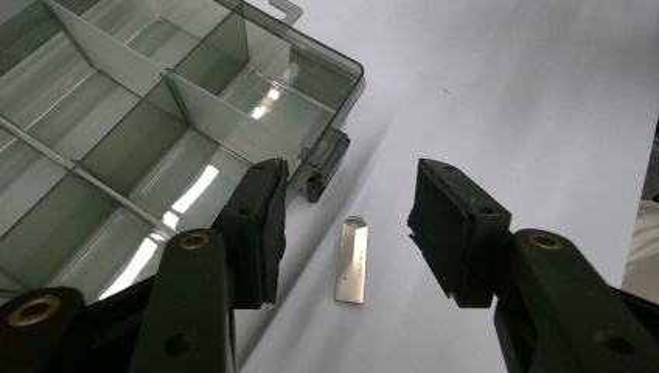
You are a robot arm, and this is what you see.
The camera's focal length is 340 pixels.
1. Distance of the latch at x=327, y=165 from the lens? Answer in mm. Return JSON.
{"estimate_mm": 136}
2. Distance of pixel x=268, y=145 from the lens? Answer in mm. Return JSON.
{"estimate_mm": 136}
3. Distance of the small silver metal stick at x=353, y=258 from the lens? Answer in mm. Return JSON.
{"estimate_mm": 152}
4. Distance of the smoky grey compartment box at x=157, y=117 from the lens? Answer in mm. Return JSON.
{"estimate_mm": 140}
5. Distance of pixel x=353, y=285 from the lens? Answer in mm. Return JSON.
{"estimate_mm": 148}
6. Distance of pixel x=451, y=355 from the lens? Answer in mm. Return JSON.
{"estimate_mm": 143}
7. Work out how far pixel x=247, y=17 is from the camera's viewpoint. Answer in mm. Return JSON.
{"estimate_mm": 151}
